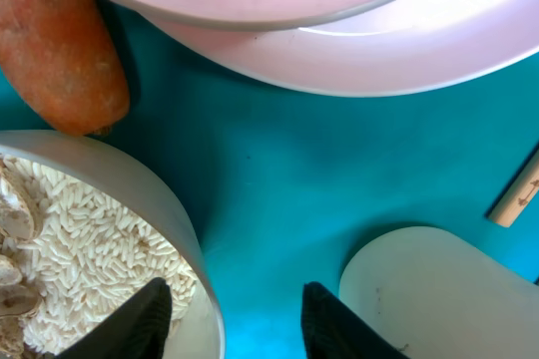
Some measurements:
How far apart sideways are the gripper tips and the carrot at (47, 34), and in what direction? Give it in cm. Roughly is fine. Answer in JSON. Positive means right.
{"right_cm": -4}
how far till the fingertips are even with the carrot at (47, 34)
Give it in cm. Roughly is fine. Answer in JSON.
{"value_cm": 1}
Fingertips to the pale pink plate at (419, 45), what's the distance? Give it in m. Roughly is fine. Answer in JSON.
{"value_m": 0.09}
